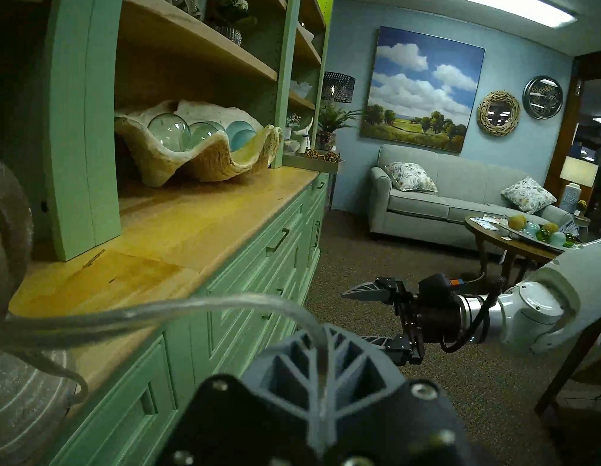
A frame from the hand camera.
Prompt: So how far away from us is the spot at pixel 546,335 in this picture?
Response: 35.2 cm.

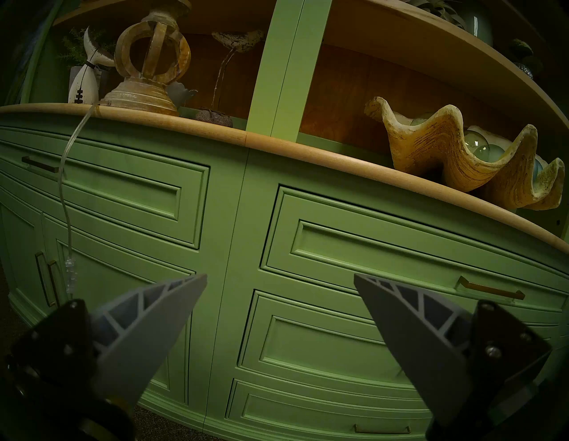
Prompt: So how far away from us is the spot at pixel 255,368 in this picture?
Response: 40.7 cm.

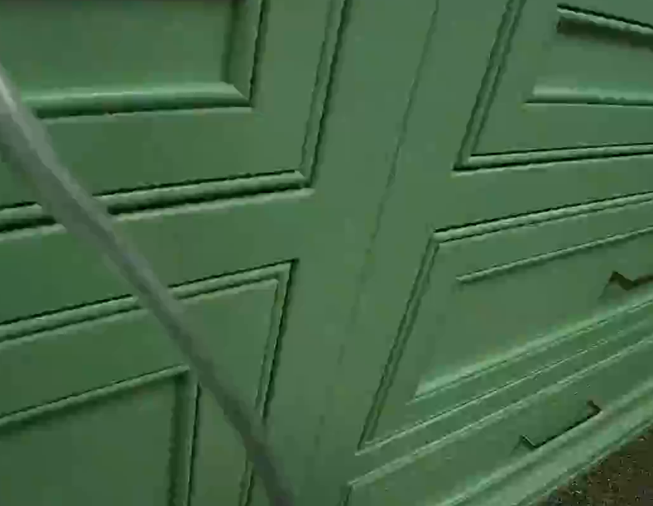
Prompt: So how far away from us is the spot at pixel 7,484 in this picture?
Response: 28.0 cm.

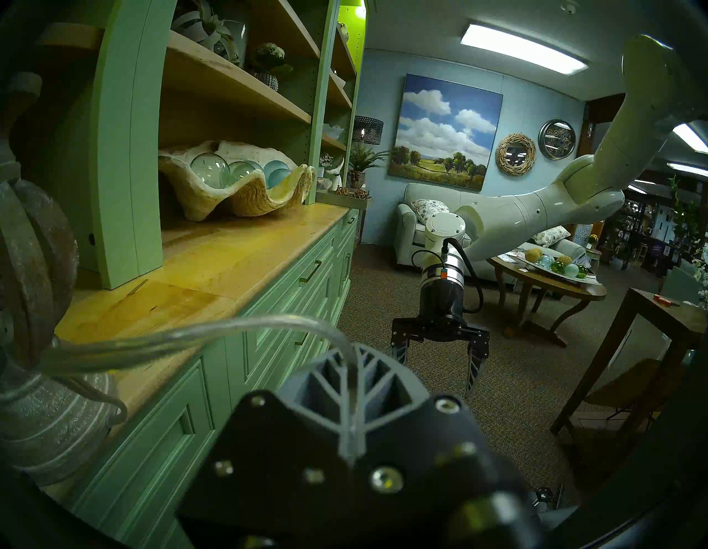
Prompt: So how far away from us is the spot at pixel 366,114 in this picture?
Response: 306.7 cm.

